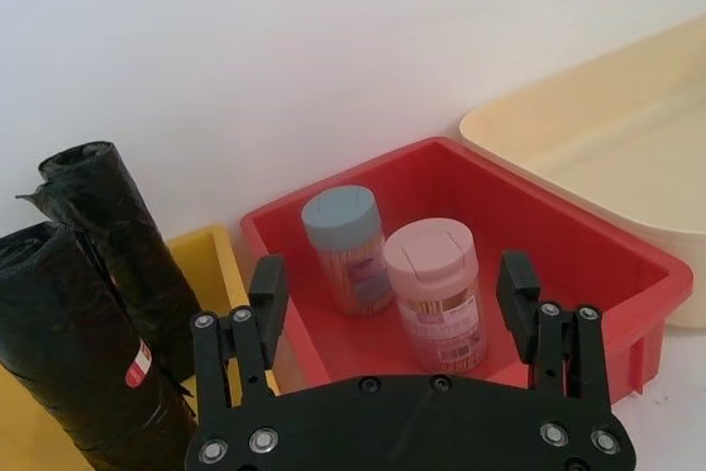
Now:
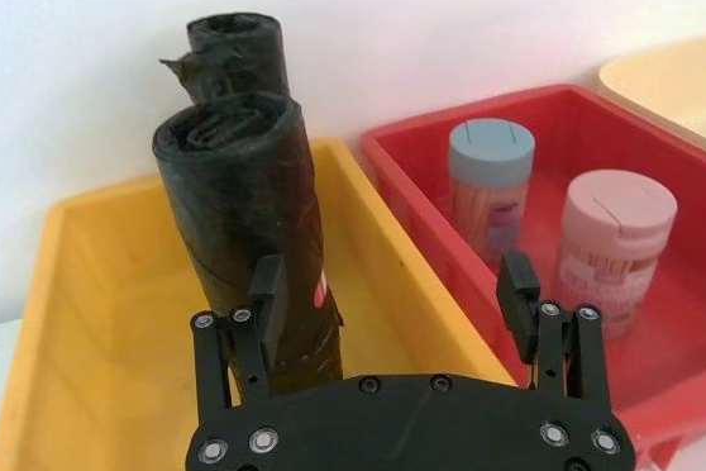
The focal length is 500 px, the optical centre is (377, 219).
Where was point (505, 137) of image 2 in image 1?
[350, 201]
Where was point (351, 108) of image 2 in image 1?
[226, 196]
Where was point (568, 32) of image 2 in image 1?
[420, 93]
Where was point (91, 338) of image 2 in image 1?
[5, 438]
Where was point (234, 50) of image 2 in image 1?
[69, 179]
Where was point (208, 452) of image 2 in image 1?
on the gripper
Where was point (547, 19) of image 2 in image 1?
[394, 87]
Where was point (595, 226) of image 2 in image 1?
[400, 275]
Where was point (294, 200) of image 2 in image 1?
[66, 306]
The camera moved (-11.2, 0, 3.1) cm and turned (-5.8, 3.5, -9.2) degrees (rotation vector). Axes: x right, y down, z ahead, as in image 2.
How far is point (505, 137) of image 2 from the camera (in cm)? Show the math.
Same point in image 1: (350, 201)
Lens distortion: small
Without the rotation = (350, 201) rotated by (5.8, -3.5, 9.2) degrees = (326, 143)
Shift in x = 326 − 505 = -179 px
Pixels from centre = 326 − 377 = -51 px
Depth = (focal length × move right − pixels from centre × move ahead) ÷ shift = (500 × (-11.2) − (-51) × 3.1) ÷ (-179) = (-5600 − (-158.1)) ÷ (-179) = -5441.9 ÷ (-179) = 30.4 cm
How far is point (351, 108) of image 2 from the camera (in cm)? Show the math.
Same point in image 1: (226, 196)
Lens distortion: small
Without the rotation = (226, 196) rotated by (5.8, -3.5, 9.2) degrees = (200, 117)
Shift in x = 200 − 351 = -151 px
Pixels from centre = 200 − 377 = -177 px
Depth = (focal length × move right − pixels from centre × move ahead) ÷ shift = (500 × (-11.2) − (-177) × 3.1) ÷ (-151) = (-5600 − (-548.7)) ÷ (-151) = -5051.3 ÷ (-151) = 33.5 cm
